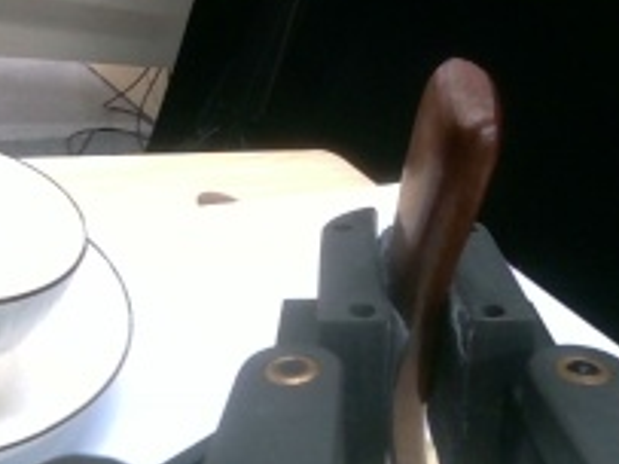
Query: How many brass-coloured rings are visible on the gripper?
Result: Two rings
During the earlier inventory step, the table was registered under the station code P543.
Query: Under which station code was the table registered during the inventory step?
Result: The table was registered under the station code P543.
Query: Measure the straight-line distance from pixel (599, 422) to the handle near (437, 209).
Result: 0.030 m.
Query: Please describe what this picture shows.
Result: A dark grey gripper holds an upright brown wooden object above a brightly lit table, with white, dark-rimmed crockery at the left and some cables in the background.
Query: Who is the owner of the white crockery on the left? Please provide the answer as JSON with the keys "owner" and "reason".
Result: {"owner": null, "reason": "The owner cannot be determined from the photo."}
